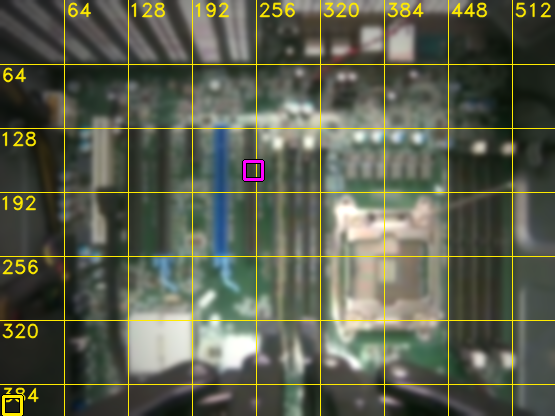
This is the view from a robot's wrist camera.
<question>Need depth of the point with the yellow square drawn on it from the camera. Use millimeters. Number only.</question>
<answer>190</answer>
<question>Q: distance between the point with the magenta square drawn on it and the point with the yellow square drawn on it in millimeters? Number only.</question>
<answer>190</answer>
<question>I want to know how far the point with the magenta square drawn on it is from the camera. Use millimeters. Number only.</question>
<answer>272</answer>
